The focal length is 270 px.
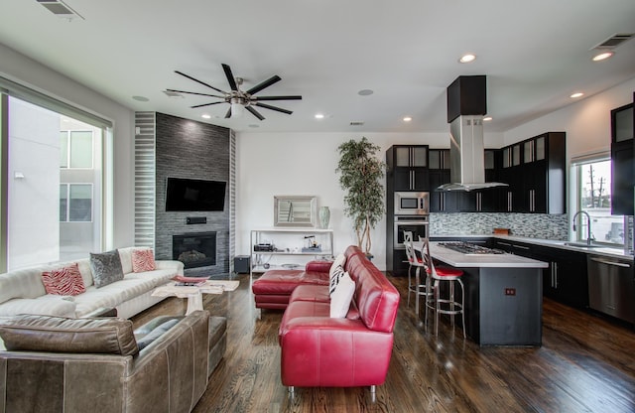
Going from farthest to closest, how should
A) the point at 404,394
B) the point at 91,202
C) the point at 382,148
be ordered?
the point at 382,148 > the point at 91,202 > the point at 404,394

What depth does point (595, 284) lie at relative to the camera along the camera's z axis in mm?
3635

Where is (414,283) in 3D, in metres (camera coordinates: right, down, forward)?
(1.78, 1.41, 4.97)

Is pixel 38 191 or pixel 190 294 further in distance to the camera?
pixel 38 191

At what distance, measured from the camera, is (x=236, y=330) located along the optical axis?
3207 millimetres

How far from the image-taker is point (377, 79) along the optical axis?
363 centimetres

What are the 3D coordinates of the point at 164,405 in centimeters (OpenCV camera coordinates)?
(-85, 110, 150)

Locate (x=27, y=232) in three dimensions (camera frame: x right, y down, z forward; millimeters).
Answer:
(-3589, 325, 3340)

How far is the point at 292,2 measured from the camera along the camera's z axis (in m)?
2.25

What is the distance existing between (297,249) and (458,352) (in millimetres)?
3936

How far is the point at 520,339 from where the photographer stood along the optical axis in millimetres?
2844

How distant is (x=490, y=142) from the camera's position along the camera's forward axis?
632 centimetres

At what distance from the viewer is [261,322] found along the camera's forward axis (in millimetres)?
3445

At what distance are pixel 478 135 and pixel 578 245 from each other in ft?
8.01

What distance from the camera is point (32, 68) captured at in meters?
3.28

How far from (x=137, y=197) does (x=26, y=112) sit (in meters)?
1.99

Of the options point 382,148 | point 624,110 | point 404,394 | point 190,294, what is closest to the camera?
point 404,394

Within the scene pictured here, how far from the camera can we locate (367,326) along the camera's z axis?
1.97 meters

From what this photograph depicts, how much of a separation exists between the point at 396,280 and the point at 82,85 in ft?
20.2

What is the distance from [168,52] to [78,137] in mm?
2337

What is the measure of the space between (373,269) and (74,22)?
373 centimetres

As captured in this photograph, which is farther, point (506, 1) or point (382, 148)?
point (382, 148)
